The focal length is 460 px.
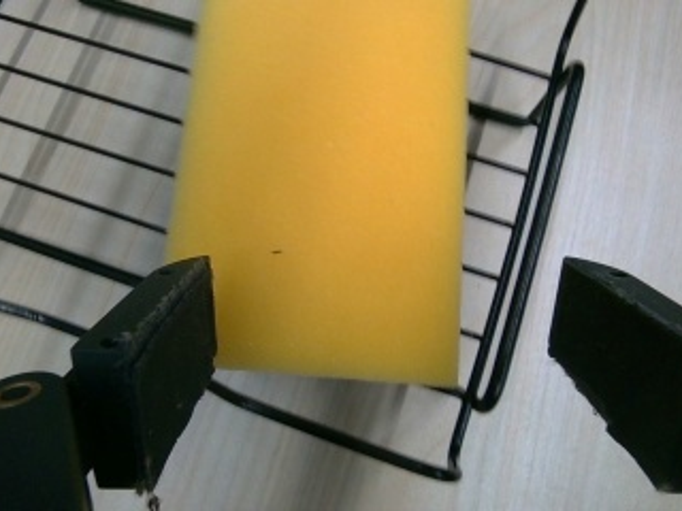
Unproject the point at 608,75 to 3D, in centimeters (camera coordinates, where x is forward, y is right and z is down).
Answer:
(18.4, 10.7, -7.2)

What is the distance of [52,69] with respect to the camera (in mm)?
191

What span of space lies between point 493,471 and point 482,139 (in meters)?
0.121

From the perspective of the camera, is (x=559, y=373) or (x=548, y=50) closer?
(x=559, y=373)

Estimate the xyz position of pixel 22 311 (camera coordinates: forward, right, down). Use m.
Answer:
(0.171, -0.118, 0.021)

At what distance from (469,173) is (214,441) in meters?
0.136

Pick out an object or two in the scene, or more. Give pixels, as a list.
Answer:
- sponge (322, 182)

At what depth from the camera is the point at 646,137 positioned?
17.8 centimetres

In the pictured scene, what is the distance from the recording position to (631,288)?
0.079m

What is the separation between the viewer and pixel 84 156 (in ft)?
0.600

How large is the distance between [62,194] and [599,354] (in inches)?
7.35

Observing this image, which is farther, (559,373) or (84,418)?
(559,373)

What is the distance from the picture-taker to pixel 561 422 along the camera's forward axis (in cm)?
15.9

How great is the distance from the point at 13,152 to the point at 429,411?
7.45 inches

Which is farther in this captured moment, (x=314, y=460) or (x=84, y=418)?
(x=314, y=460)

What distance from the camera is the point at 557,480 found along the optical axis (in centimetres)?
15.5

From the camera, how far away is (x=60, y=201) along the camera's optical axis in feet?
0.589

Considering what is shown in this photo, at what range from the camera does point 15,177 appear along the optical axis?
18.1cm
